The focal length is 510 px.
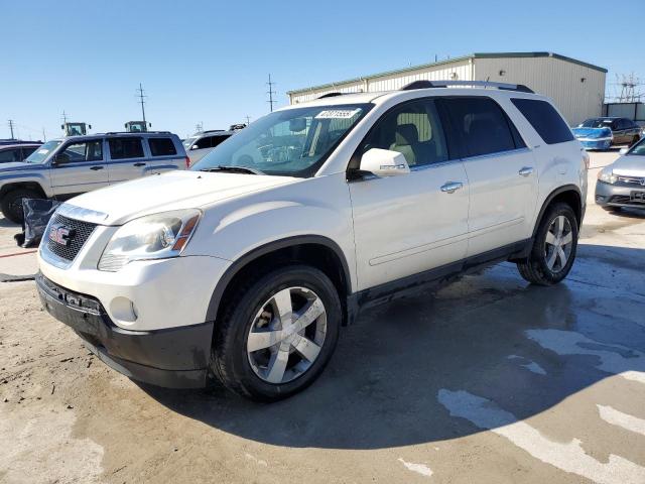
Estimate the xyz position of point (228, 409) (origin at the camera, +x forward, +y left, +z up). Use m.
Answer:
(3.09, 0.57, -1.01)

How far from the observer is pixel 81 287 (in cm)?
275

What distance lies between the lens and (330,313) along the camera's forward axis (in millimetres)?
3256

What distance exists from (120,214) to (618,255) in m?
5.89

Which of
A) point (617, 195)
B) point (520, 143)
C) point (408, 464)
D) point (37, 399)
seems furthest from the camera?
point (617, 195)

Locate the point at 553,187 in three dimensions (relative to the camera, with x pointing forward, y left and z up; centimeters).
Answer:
(480, -216, 51)

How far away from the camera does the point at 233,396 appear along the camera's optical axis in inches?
128

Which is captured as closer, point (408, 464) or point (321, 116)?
point (408, 464)

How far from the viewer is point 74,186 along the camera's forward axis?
35.7 feet

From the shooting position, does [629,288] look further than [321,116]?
Yes

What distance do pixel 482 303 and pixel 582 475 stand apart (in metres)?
2.43

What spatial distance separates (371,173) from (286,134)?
920 mm

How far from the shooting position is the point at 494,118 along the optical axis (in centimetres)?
448

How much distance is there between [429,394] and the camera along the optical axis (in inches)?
124

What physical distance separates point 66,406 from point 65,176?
8825 mm

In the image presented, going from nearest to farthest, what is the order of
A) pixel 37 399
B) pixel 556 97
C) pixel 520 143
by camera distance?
pixel 37 399 < pixel 520 143 < pixel 556 97

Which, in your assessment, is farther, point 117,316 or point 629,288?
point 629,288

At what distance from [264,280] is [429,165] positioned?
1.62 meters

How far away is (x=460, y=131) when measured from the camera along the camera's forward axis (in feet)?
13.4

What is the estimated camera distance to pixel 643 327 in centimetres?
410

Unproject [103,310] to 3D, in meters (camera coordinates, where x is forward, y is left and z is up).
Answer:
(2.69, 1.15, -0.36)

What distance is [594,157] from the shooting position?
2112cm

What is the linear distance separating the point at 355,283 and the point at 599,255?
172 inches
